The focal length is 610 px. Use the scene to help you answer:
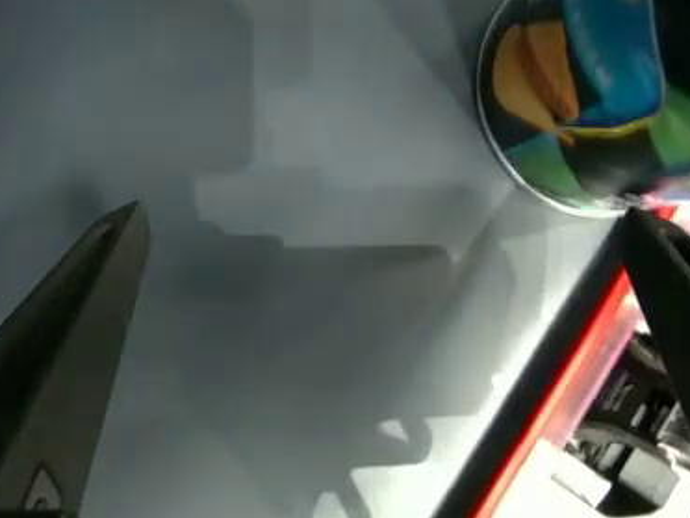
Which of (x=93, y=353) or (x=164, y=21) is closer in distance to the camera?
(x=93, y=353)

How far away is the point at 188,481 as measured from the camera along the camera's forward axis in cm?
15.2

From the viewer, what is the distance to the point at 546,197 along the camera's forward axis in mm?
161

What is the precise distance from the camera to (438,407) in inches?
6.20

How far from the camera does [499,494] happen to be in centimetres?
15.8

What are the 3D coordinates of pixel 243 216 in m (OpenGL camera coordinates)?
(-0.026, 0.011, -0.156)

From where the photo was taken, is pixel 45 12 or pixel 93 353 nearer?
pixel 93 353

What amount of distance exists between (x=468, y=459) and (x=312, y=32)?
0.119m

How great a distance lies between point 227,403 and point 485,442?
68 mm

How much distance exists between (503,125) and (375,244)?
44 millimetres

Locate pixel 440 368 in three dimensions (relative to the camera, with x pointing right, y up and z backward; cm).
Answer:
(2.5, -2.8, -15.8)

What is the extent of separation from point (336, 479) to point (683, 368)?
87mm

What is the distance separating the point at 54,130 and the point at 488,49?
0.113 meters

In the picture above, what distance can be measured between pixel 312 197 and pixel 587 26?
7.6cm

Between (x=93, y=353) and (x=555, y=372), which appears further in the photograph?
(x=555, y=372)

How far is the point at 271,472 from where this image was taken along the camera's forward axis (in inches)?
6.05

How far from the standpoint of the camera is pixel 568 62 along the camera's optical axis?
0.117 metres

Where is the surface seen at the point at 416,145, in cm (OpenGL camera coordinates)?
(1.9, 3.0, -15.9)

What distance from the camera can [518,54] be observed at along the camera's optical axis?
137 millimetres

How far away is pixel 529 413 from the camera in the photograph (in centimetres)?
16.1

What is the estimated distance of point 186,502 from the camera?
0.152 meters
